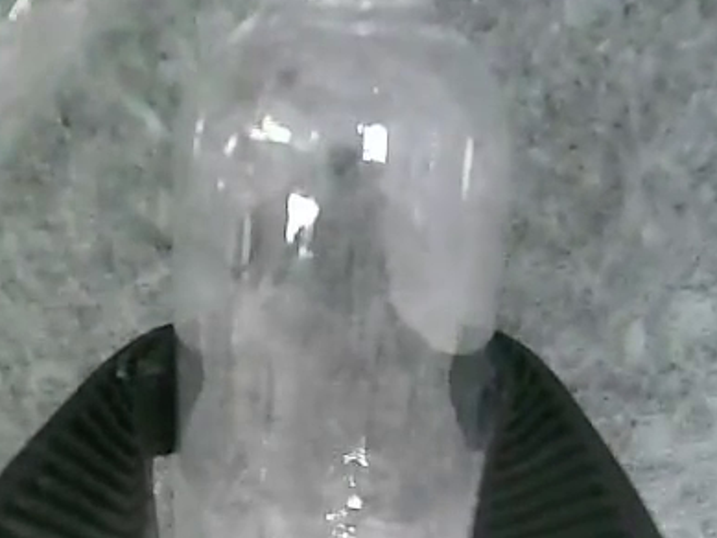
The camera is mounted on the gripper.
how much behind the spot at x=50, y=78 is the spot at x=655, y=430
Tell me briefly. Just about 3.2 cm.
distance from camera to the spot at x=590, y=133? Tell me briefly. Approximately 12.6 cm.
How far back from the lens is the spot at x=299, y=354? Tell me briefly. 12.8 cm, roughly.
